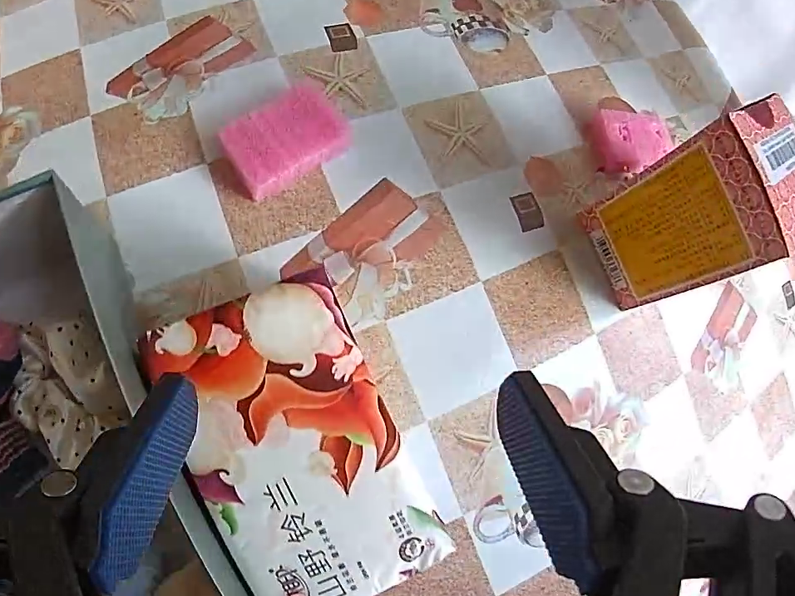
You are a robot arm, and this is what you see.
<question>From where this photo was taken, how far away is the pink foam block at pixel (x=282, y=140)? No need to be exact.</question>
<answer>I'd say 0.29 metres.</answer>
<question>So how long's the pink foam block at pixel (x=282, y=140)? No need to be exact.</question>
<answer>Around 0.07 metres long.</answer>
